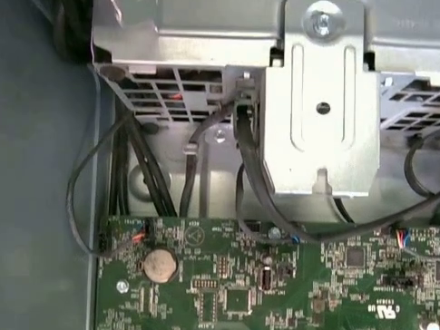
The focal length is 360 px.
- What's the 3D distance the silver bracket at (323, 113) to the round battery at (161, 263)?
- 12.9 centimeters
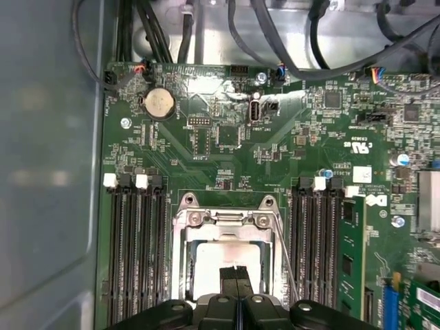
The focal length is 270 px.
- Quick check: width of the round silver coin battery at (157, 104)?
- 2.0 centimeters
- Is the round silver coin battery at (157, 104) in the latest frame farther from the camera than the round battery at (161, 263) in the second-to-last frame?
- no
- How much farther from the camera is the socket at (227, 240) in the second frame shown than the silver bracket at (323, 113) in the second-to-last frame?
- 3.4 centimeters
